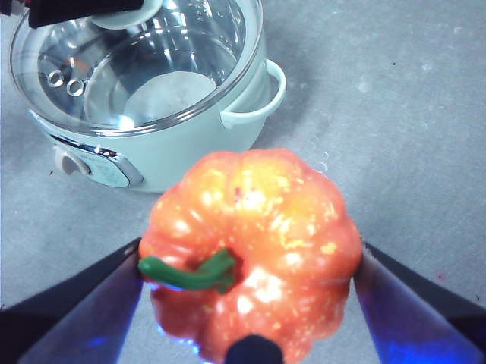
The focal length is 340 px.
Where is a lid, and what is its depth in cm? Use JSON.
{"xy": [139, 71], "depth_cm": 46.1}
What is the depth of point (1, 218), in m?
0.406
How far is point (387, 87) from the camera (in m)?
0.446
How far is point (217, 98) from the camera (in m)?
0.292
